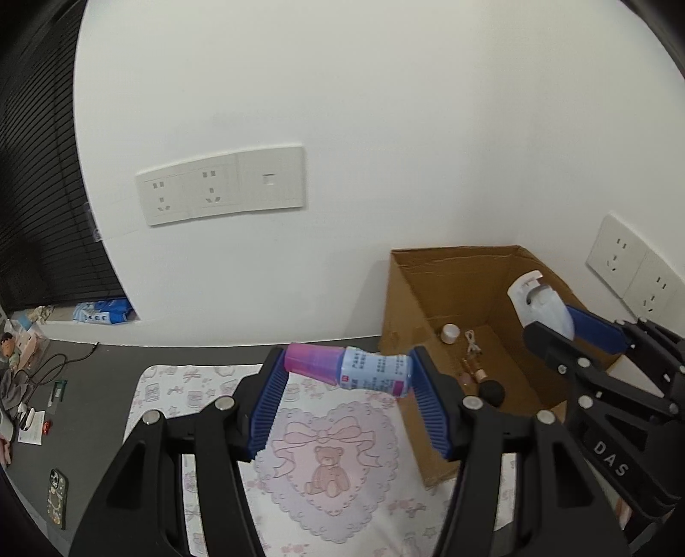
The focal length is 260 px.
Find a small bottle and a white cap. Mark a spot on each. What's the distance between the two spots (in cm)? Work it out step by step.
Small bottle: pixel (350, 368), depth ≈ 10.3 cm
White cap: pixel (450, 331), depth ≈ 49.6 cm
Difference across the image ≈ 21.3 cm
Depth difference = 49.6 − 10.3 = 39.3 cm
Total distance = √(difference across the image² + depth difference²) = √(21.3² + 39.3²) = 44.7 cm
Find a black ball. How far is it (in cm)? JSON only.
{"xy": [491, 389], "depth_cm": 39.5}
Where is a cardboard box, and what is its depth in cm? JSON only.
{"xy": [436, 287], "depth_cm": 45.2}
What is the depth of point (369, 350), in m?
0.515
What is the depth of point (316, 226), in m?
0.377
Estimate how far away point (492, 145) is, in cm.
32.5
